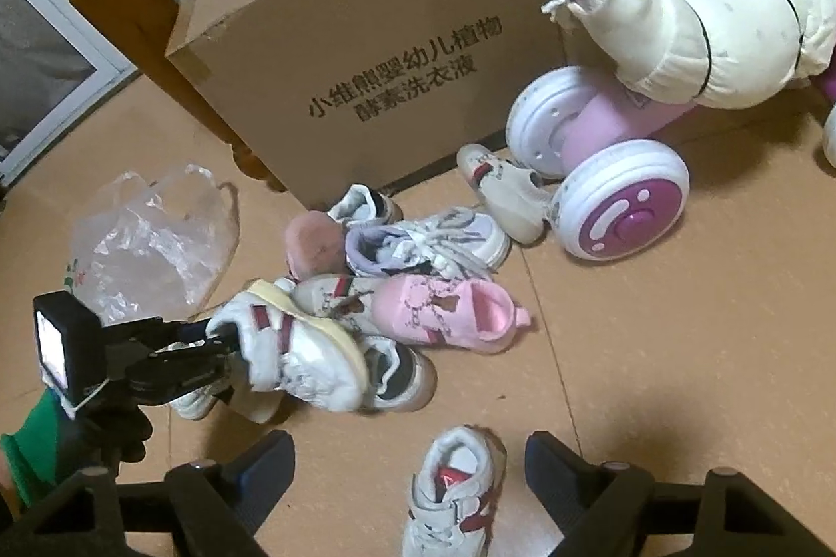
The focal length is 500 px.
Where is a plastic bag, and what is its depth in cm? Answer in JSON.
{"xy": [154, 243], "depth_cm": 62.6}
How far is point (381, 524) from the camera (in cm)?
45.2
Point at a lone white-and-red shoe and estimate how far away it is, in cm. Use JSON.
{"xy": [453, 503], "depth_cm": 38.0}
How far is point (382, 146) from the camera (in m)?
0.529
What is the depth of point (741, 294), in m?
0.403
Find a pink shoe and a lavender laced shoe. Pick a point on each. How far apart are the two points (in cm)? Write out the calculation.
Pink shoe: pixel (447, 313), depth ≈ 42.9 cm
Lavender laced shoe: pixel (427, 240), depth ≈ 47.1 cm
Difference across the image ≈ 7.3 cm
Depth difference = 47.1 - 42.9 = 4.2 cm
Distance = √(difference across the image² + depth difference²) = √(7.3² + 4.2²) = 8.4 cm
